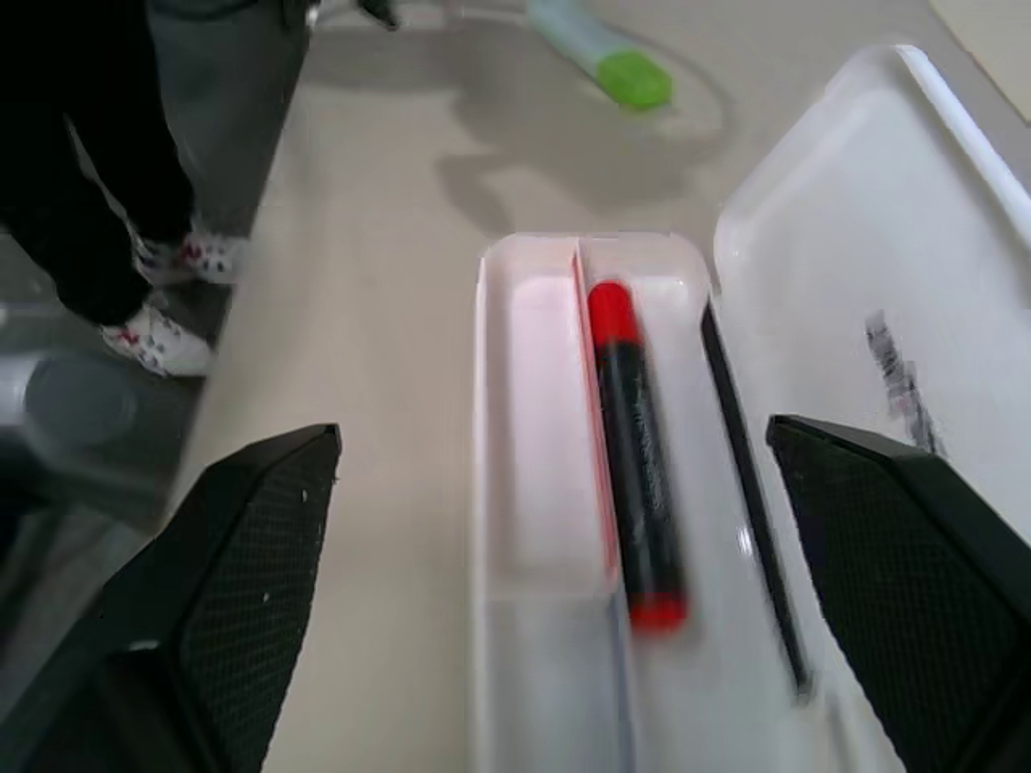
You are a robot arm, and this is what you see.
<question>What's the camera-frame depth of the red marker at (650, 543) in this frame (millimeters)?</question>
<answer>I'd say 185 millimeters.</answer>
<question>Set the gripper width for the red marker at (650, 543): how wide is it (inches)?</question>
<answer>I'd say 0.6 inches.</answer>
